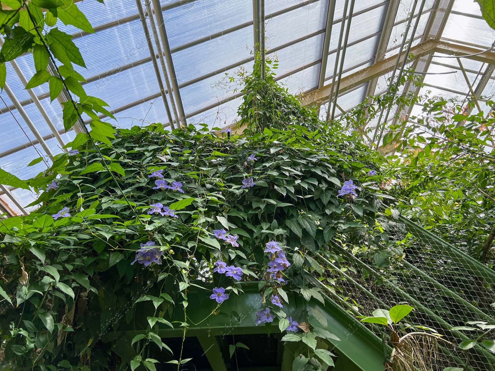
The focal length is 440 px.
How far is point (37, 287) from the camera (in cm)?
161.6
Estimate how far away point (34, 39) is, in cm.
106.9
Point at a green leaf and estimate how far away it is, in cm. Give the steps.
Pixel: (64, 47)
Endpoints: (49, 31), (83, 66)
Apparent size = √((83 − 49)² + (66 − 31)²) = 49 px
True size ≈ 12.0 cm
Distance = focal length × true size ÷ apparent size = 440 × 12.0 ÷ 49 = 107.8 cm
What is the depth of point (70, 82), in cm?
111.5
